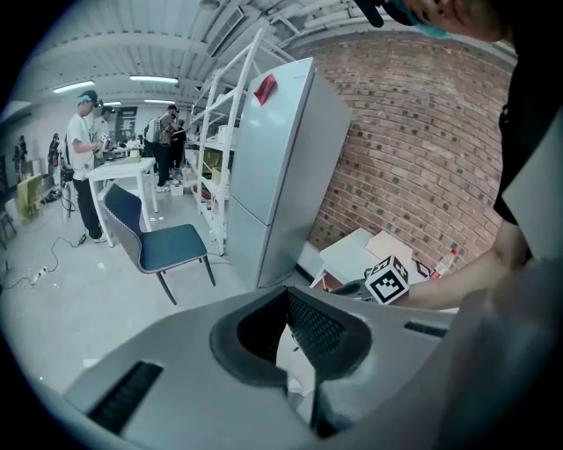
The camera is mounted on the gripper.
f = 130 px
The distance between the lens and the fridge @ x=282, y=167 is 23 in.
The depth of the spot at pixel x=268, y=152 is 24 in.
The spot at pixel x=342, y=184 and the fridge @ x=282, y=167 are 24 in apart.
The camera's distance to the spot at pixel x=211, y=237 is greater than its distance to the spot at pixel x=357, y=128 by 19 in.
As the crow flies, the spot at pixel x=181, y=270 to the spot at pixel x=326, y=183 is 56 in.
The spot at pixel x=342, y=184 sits 38 in from the camera.
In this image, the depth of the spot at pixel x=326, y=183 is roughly 37 in.
